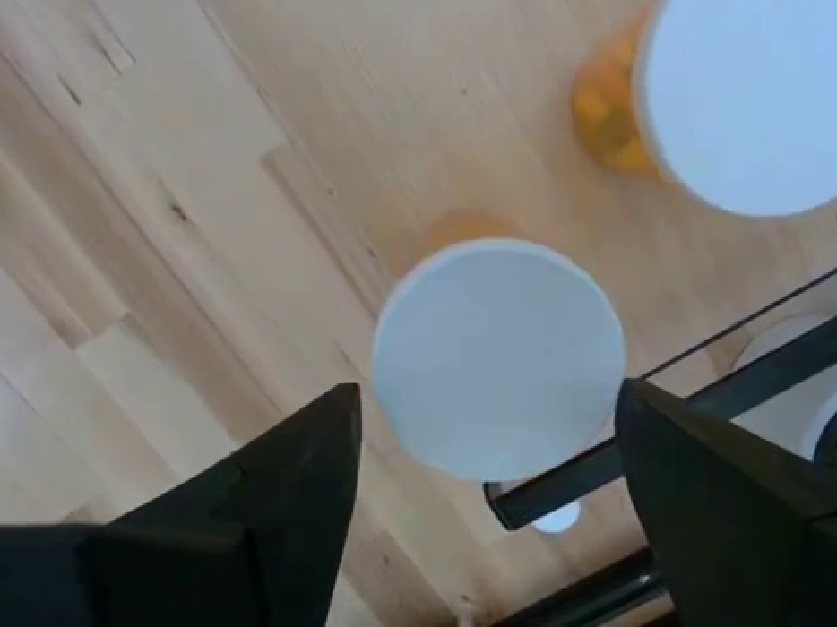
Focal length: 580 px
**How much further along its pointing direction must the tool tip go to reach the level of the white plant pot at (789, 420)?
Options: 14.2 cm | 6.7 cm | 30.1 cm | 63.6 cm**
14.2 cm

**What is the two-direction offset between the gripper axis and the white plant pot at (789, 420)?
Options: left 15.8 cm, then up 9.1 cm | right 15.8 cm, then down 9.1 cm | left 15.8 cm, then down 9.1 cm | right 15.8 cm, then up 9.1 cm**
right 15.8 cm, then down 9.1 cm

